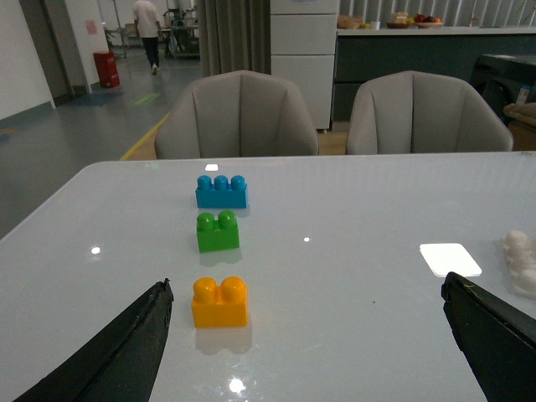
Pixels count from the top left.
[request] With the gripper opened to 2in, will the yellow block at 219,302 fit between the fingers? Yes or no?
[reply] no
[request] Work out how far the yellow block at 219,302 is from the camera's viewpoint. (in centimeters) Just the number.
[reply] 37.8
